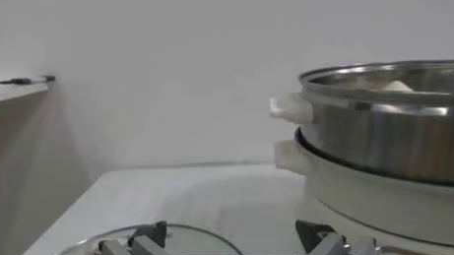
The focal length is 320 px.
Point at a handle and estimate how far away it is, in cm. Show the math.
Pixel: (290, 106)
Edge pixels: (270, 108), (312, 108)
Size in the image = 312 - 270 = 42 px
Real size ≈ 4.5 cm
Distance from the camera = focal length × real size / size in the image = 320 × 4.5 / 42 = 34.3 cm
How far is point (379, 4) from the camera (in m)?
0.612
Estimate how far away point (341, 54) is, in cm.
64.7
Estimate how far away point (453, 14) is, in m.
0.609
